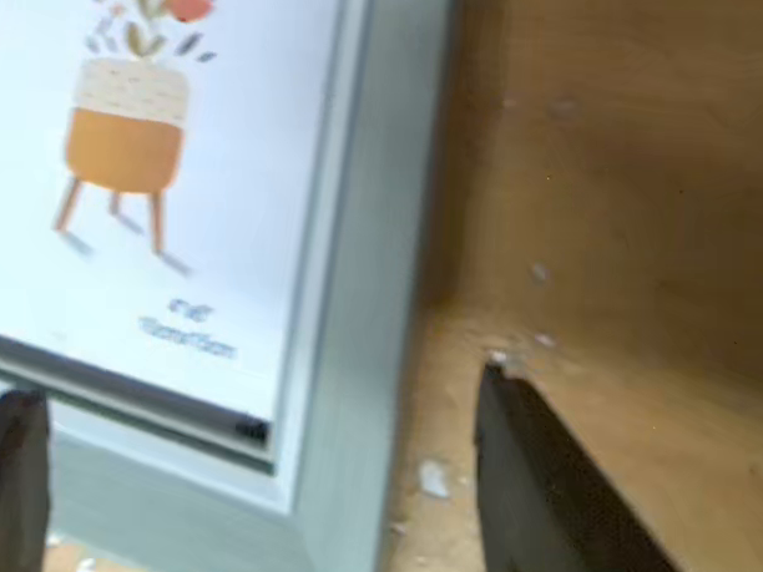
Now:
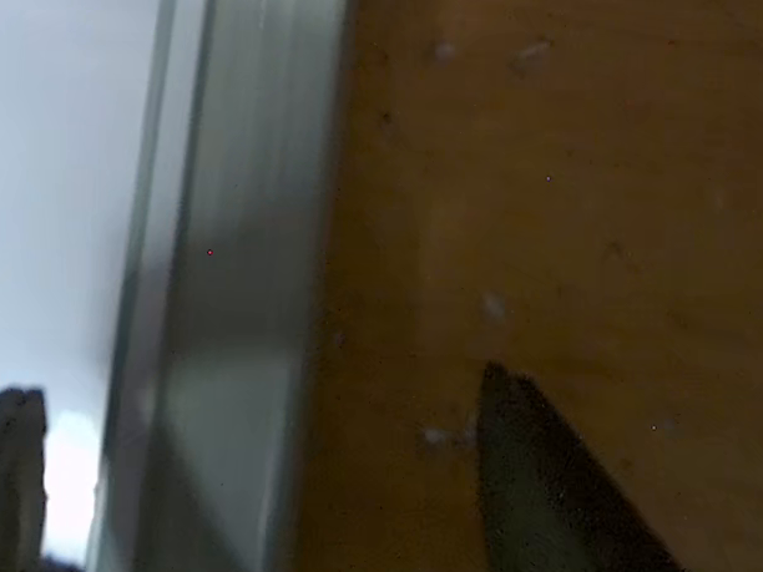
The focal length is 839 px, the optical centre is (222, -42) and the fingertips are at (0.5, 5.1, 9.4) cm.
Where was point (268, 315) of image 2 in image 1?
[389, 272]
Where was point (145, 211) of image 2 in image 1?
[315, 197]
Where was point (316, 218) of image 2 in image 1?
[421, 212]
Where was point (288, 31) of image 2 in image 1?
[406, 89]
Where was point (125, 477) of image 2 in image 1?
[299, 366]
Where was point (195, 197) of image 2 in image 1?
[346, 192]
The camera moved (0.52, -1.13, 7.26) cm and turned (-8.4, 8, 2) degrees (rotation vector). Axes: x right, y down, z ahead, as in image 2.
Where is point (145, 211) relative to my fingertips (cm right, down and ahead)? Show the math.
Match in image 1: (315, 197)
Lens distortion: small
Corrected for the turn = (315, 197) rotated by (8.4, -8, -2) degrees = (202, 66)
Parallax in y = 66 - 211 = -145 px
Pixels from centre = 66 - (-42) = 108 px
Depth = (focal length · move down - pixels from centre · move ahead) / parallax = (839 · (-1.13) - 108 · 7.26) / (-145) = (-948.07 - 784.08) / (-145) = -1732.15 / (-145) = 11.9 cm
Right of the camera ≈ -1.1 cm
Down from the camera ≈ 3.4 cm
From the fingertips = (right, down, depth) - fingertips = (-1.1, 3.4, 11.9) - (0.5, 5.1, 9.4) = (-1.6, -1.7, 2.5) cm
Is that point where the fingertips would close? no
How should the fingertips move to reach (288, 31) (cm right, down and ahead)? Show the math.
Match in image 1: (406, 89)
Lens distortion: small, but non-square pixels can throw off triangulation
Estimated depth ≈ 10.9 cm
Right of the camera = (x - centre x) · depth / focal length = (288 - 222) · 10.9 / 839 = 0.9 cm
Down from the camera = (y - centre y) · depth / focal length = (31 - (-42)) · 10.9 / 839 = 0.9 cm
From the fingertips = (right, down, depth) - fingertips = (0.9, 0.9, 10.9) - (0.5, 5.1, 9.4) = (0.4, -4.2, 1.5) cm
Is that point where the fingertips would close? no
